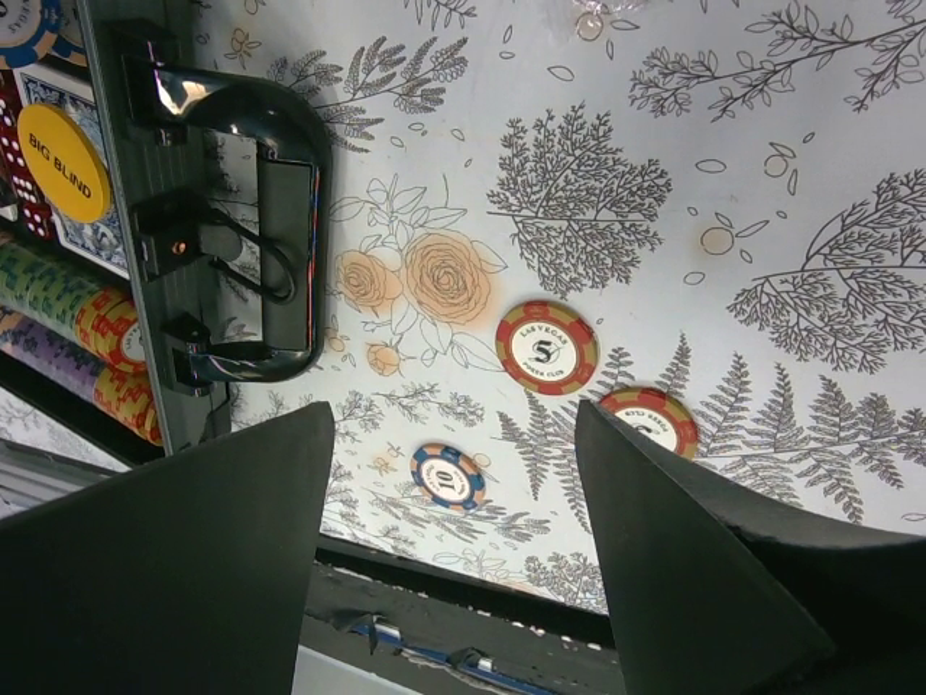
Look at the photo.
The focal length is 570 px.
What is the separation between the fingertips and the yellow button? Answer: 20.1 centimeters, roughly.
